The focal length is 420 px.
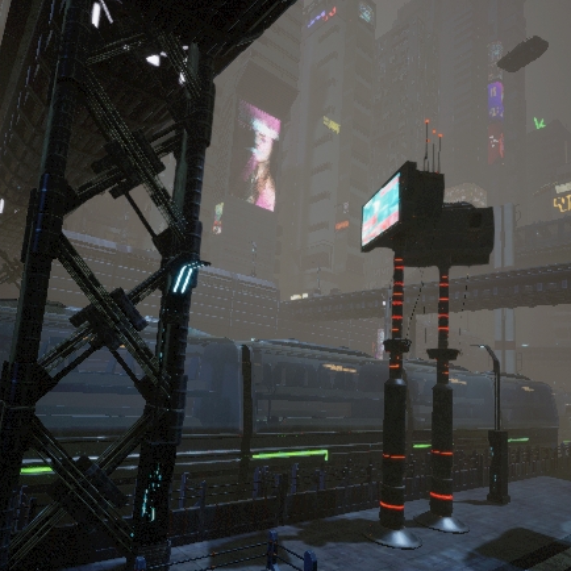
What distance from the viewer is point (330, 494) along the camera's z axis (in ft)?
39.1

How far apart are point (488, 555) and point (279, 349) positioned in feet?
117

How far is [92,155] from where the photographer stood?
12750 mm

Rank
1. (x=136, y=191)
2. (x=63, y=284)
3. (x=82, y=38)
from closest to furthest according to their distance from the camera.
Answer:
1. (x=82, y=38)
2. (x=63, y=284)
3. (x=136, y=191)

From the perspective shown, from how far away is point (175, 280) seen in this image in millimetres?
7441

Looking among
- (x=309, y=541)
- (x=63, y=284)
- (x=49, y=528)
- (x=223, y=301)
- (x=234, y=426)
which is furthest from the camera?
(x=223, y=301)

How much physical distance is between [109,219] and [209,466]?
40.0 m

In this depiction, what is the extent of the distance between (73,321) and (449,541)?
10593mm

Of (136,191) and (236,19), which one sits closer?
(236,19)

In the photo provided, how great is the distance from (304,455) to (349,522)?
245cm

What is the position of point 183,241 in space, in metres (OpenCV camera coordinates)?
(-2.00, -0.83, 8.08)

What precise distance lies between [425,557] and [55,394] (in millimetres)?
28778

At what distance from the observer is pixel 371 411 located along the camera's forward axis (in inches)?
725

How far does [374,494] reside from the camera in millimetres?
13193

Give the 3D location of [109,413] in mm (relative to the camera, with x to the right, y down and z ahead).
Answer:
(-5158, 3771, 11634)

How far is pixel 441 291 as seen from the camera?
13.6m

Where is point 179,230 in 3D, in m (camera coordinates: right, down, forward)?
(-2.06, -1.03, 8.00)

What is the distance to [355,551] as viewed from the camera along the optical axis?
944 centimetres

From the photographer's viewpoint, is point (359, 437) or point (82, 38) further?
point (359, 437)

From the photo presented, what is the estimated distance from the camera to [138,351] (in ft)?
23.5

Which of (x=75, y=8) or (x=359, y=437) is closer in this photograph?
(x=75, y=8)

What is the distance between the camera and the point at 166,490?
7007 millimetres

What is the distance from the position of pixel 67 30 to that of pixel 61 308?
5912 millimetres
